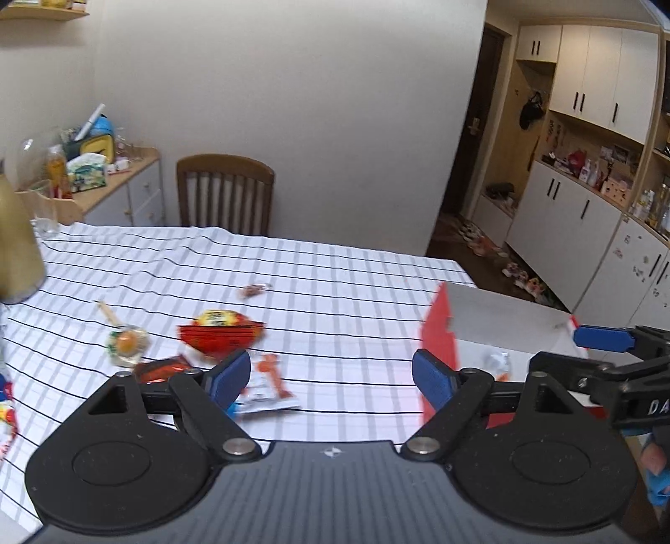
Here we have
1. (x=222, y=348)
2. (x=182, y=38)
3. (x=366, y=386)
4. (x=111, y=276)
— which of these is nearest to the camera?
(x=222, y=348)

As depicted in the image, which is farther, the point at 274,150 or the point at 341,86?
the point at 274,150

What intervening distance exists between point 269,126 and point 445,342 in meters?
1.07

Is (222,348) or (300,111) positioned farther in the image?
(300,111)

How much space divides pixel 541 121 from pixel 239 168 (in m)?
2.73

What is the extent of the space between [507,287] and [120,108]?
265.9cm

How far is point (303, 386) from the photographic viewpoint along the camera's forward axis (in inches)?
15.32

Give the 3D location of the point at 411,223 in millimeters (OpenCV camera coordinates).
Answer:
(369, -256, 1412)

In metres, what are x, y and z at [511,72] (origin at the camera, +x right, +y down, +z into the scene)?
(1.671, -1.921, 2.093)

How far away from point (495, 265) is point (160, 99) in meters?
2.57

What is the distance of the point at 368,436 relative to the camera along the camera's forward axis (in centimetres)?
34.0

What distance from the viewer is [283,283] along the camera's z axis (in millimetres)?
563

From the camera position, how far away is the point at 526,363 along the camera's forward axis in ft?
1.54

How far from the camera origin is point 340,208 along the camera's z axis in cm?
133.6

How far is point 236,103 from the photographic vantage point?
3.397 ft

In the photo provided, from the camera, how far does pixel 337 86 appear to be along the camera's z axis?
3.403ft

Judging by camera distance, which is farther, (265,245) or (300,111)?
(300,111)

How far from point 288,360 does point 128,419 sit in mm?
370

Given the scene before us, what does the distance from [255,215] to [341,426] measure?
40.44 inches

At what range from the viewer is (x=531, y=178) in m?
2.05

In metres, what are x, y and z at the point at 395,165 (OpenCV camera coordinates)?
(0.263, -0.477, 1.243)

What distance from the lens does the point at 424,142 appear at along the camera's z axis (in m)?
1.19

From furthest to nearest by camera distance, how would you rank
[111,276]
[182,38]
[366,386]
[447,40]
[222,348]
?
[447,40]
[182,38]
[111,276]
[366,386]
[222,348]
